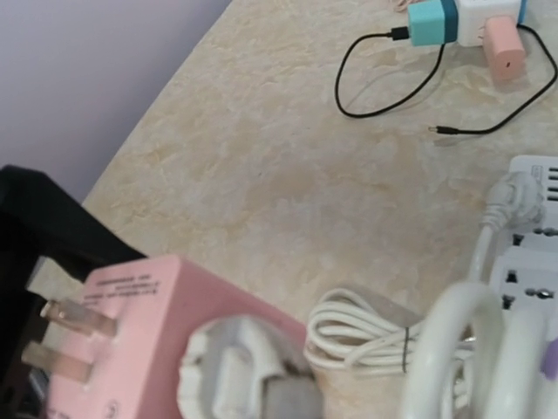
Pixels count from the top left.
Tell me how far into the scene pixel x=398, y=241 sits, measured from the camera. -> 14.6 inches or so.
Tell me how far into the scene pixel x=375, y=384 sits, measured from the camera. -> 12.8 inches or so.
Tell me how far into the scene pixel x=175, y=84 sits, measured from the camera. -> 25.7 inches or so.
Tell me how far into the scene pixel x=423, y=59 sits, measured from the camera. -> 17.7 inches or so.
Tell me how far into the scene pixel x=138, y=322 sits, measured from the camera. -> 4.5 inches or so.
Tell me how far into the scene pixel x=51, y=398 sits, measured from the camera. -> 5.0 inches or so.
